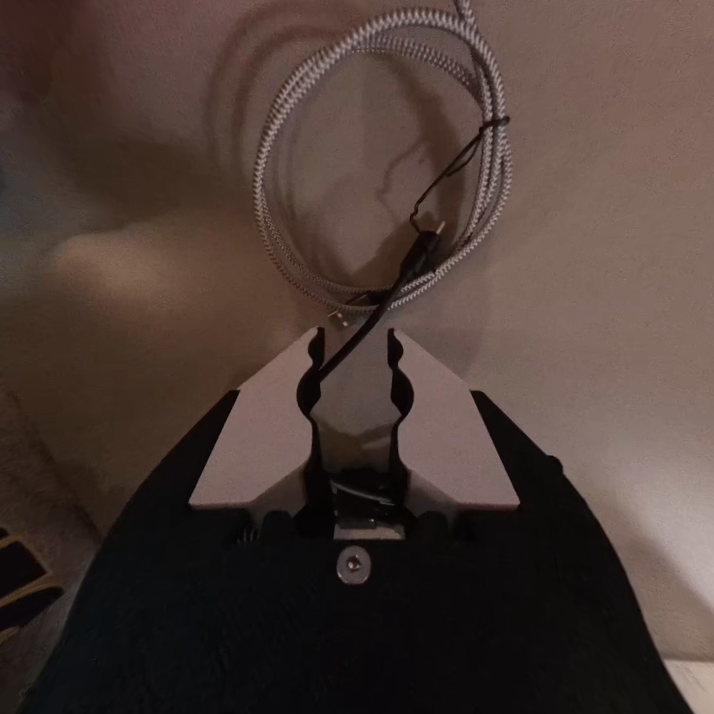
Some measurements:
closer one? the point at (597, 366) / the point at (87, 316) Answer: the point at (597, 366)
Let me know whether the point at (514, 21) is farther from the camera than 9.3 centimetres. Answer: yep
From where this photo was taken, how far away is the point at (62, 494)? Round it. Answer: roughly 24 centimetres
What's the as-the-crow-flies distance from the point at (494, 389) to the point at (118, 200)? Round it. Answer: roughly 25 centimetres
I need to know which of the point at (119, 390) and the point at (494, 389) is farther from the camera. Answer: the point at (119, 390)
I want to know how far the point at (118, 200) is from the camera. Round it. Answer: roughly 19 centimetres
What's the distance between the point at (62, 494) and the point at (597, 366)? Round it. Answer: roughly 39 centimetres
